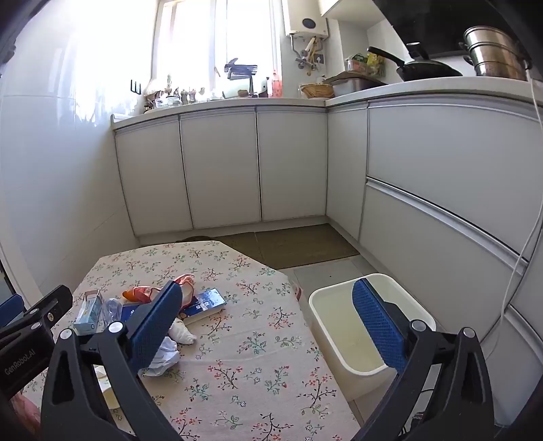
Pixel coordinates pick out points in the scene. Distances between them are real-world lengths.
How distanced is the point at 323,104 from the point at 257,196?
0.648m

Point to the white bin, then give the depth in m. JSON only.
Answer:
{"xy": [343, 325], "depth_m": 0.486}

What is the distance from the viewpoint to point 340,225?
1.104 m

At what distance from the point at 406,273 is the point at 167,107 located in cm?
161.7

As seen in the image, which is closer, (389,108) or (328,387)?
(328,387)

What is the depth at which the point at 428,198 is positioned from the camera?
487 mm

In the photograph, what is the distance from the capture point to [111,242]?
0.831 m

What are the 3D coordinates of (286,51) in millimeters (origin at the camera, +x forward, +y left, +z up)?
(1258, -155, 1405)

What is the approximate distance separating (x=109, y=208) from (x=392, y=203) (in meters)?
1.269

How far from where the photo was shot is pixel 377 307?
3.12 inches

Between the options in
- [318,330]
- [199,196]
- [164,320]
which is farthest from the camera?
[199,196]

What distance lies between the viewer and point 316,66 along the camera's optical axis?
1.343 metres

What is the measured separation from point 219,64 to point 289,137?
1.049 metres

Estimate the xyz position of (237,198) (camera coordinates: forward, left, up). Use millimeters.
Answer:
(1143, 164, 141)

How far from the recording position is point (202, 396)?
8.46 inches

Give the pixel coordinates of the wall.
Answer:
(78, 78)

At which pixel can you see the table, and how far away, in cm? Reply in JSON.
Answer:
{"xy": [257, 373], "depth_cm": 25.9}

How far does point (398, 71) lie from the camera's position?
0.606 metres

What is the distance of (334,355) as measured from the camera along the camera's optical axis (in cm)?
27.6

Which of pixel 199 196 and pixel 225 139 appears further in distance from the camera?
pixel 199 196
